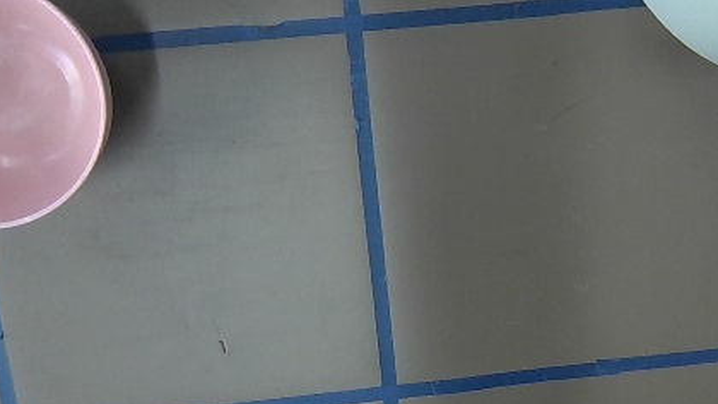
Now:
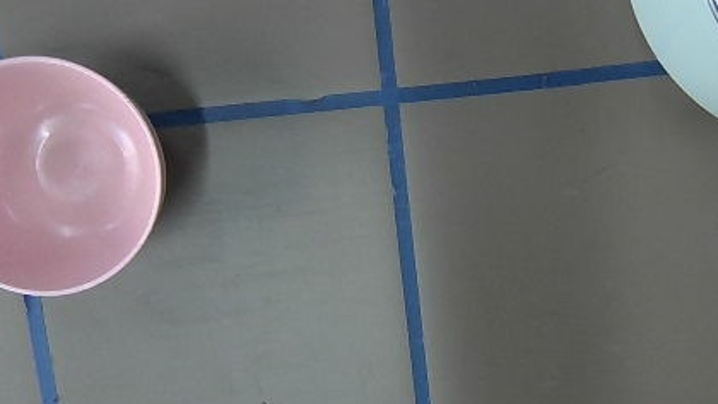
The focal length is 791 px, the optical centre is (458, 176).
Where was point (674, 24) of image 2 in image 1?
out of view
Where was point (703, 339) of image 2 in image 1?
[671, 280]
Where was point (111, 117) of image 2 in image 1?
[52, 40]
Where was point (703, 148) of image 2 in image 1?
[679, 84]
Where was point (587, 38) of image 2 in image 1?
out of view
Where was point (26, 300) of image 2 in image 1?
out of view
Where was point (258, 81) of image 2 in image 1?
[212, 4]
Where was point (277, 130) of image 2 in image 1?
[232, 58]
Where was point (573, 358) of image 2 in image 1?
[539, 298]
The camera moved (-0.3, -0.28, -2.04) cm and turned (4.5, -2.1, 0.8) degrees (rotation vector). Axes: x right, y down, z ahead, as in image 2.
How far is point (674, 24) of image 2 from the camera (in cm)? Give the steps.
Same point in image 1: out of view, so can't triangulate
Depth ≈ 42.5 cm
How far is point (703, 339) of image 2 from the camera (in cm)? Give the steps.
Same point in image 1: (671, 280)
Lens distortion: small
Corrected for the turn = (671, 280) rotated by (-4.5, 2.1, -0.8) degrees = (707, 342)
Parallax in x = 707 − 703 = 4 px, too small to triangulate
Depth ≈ 52.6 cm
